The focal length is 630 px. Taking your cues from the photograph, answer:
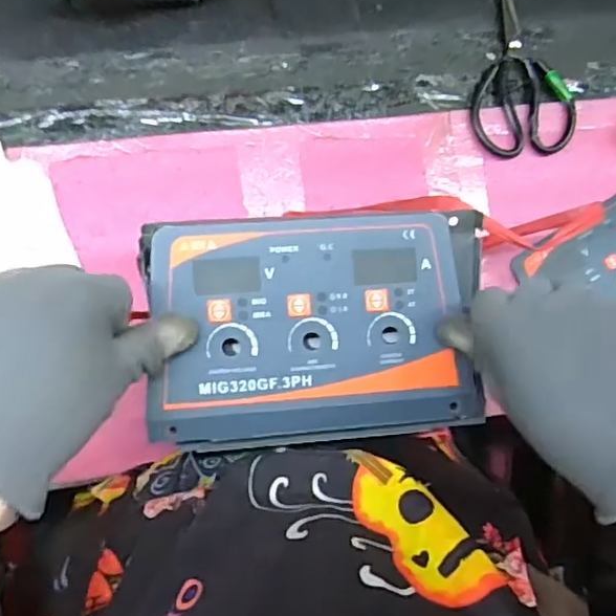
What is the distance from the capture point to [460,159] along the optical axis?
57.3cm

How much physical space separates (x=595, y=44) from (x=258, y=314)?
47.4cm

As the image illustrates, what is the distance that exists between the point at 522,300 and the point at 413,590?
6.11 inches

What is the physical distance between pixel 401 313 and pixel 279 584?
16.9 centimetres

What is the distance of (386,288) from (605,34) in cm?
42.7

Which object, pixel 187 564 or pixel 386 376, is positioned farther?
pixel 386 376

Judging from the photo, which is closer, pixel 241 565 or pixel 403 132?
pixel 241 565

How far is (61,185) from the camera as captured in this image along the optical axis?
54.3 cm

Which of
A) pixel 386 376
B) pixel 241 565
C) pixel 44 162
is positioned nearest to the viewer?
pixel 241 565

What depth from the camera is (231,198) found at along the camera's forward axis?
55.7 centimetres

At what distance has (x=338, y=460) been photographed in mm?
354

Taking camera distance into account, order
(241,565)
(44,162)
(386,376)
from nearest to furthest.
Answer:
(241,565)
(386,376)
(44,162)

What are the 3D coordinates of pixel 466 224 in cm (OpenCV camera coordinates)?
(10.2, -5.3, 39.5)

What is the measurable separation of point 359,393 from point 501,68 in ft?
1.241

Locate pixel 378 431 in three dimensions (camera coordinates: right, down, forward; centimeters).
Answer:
(4.7, 8.1, 41.7)

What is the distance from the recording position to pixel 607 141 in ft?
1.889

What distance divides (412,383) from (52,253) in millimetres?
342

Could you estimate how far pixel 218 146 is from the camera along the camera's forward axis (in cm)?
55.0

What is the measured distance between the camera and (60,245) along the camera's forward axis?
21.66 inches

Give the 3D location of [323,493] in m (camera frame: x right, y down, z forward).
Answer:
(0.009, 0.102, 0.349)

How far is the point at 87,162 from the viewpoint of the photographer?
539 millimetres

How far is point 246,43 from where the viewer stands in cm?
56.3

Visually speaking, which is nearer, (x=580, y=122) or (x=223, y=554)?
(x=223, y=554)
